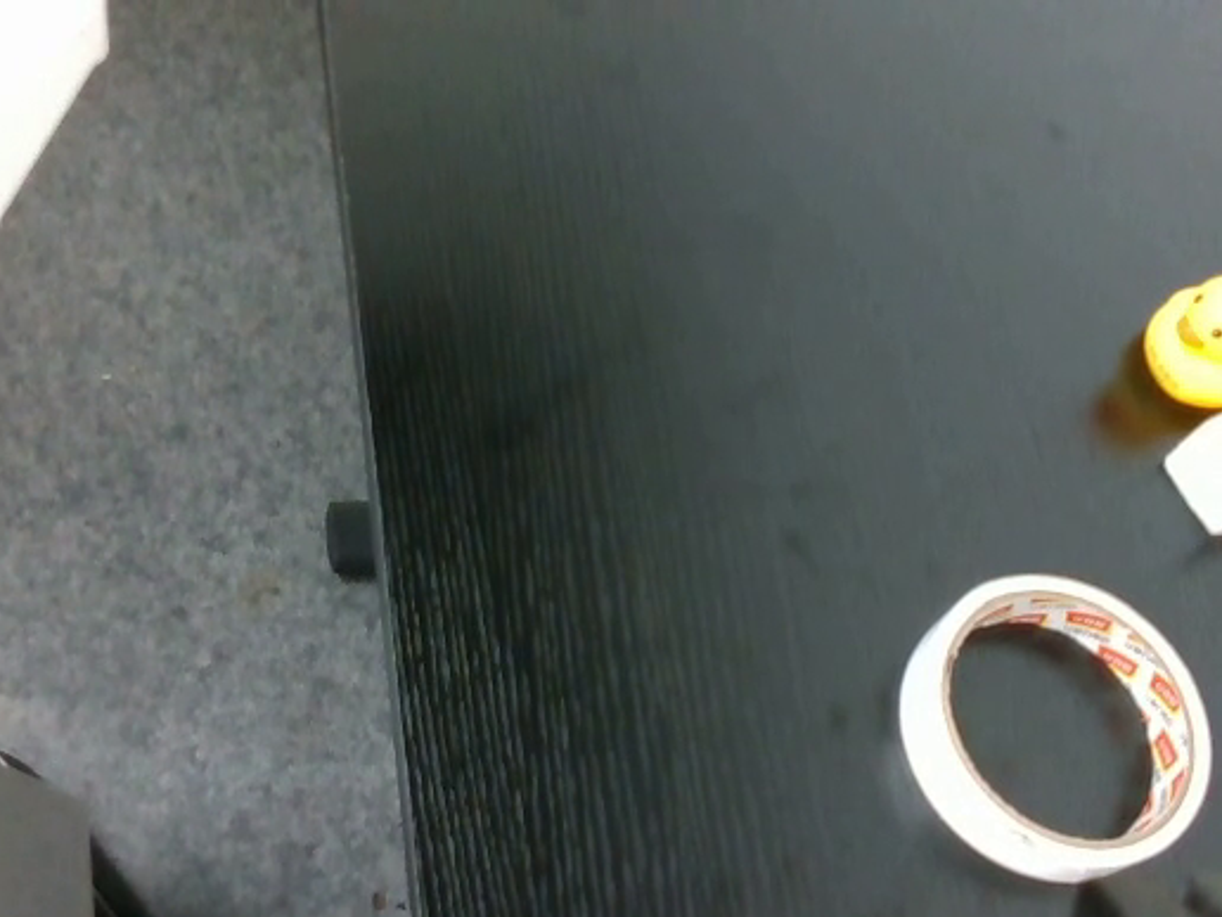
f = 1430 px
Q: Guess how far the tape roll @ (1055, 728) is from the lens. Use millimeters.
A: 449 millimeters
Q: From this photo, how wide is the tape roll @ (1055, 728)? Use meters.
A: 0.091 meters
